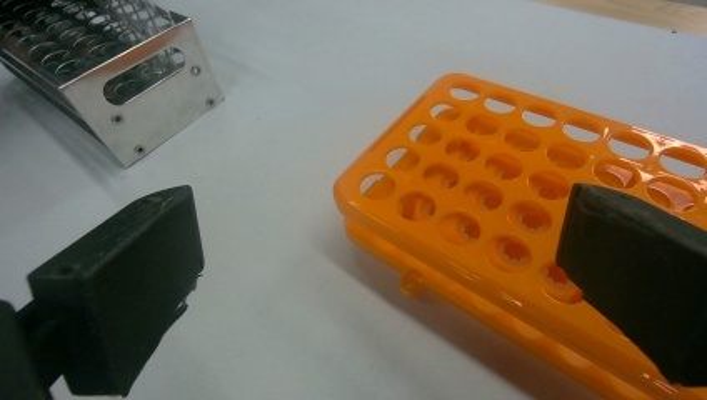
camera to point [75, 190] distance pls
It's roughly 27.5 centimeters from the lens.
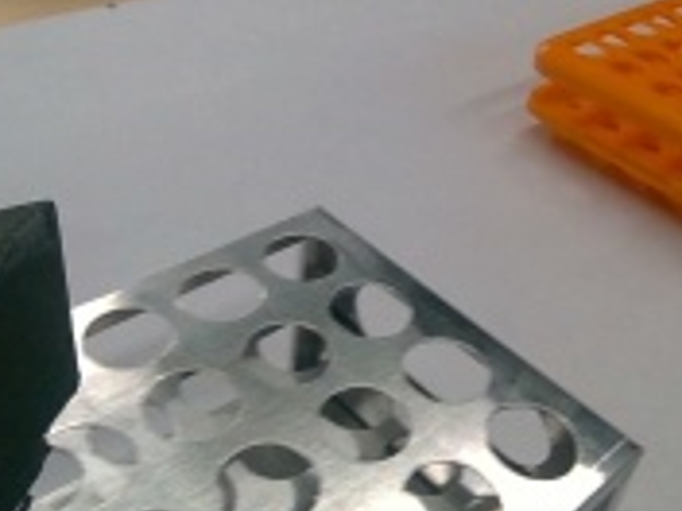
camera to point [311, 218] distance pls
It's roughly 21.8 centimeters from the lens.
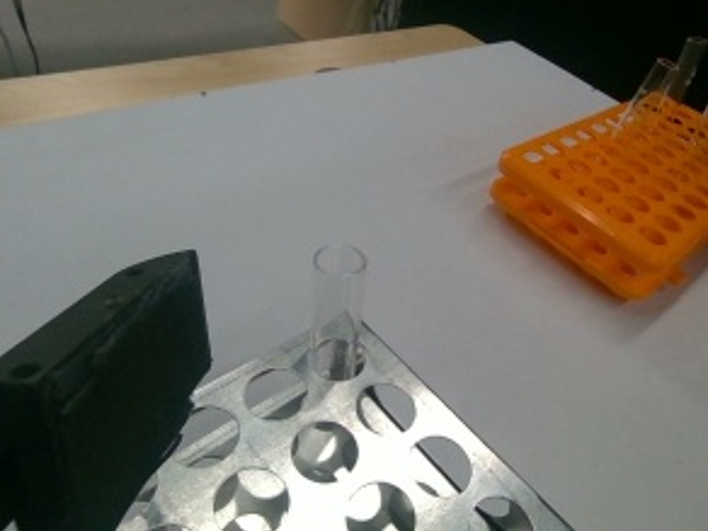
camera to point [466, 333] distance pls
It's roughly 28.6 centimeters from the lens.
